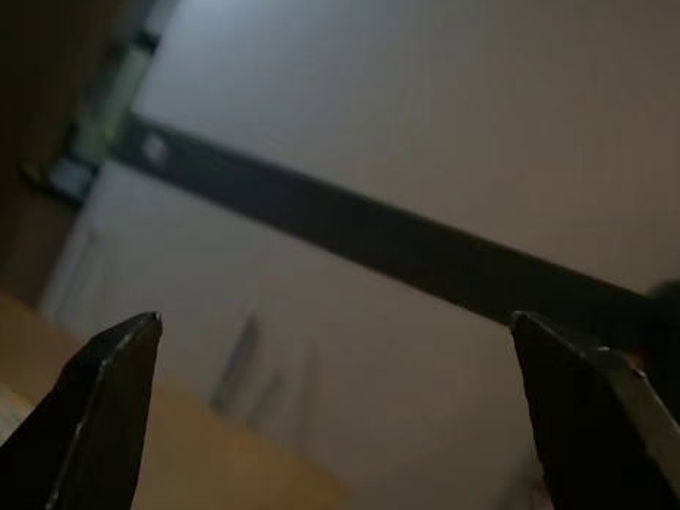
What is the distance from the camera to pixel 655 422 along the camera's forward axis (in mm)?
74

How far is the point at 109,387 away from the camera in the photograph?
80 mm

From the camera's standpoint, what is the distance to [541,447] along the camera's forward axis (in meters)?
0.096

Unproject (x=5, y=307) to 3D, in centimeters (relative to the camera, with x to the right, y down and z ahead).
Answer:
(-43.5, 6.8, 74.4)

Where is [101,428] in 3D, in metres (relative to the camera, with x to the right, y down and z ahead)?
(-0.031, 0.023, 0.076)

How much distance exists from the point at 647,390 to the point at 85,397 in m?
0.073

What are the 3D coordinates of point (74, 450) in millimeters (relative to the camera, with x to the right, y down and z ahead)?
(-32, 23, 68)

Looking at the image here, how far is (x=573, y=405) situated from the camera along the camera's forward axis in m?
0.085

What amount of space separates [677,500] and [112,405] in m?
0.070

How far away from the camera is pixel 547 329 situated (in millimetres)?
93

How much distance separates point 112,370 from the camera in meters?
0.082

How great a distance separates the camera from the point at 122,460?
8.4 cm

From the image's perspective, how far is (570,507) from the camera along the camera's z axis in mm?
86

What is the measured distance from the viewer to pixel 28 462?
2.61 inches
